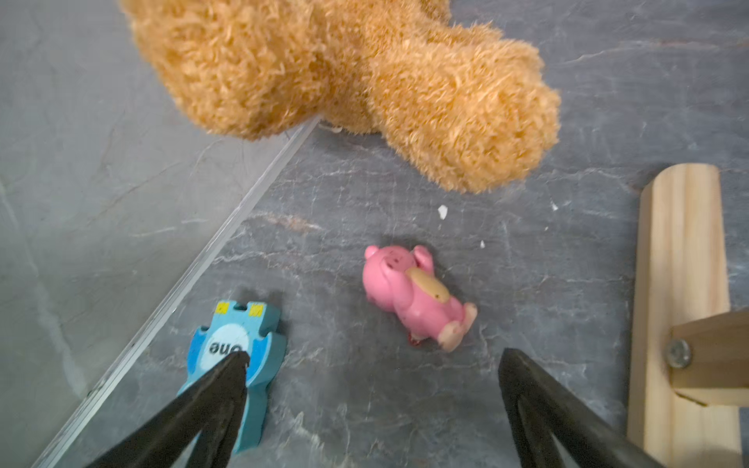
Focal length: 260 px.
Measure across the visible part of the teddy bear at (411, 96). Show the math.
Real span ≈ 16.4 cm
Edges: (172, 96), (558, 96)
Span in pixels = 558 - 172 = 386 px
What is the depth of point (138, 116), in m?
0.20
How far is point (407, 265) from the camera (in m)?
0.14
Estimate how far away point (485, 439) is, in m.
0.12
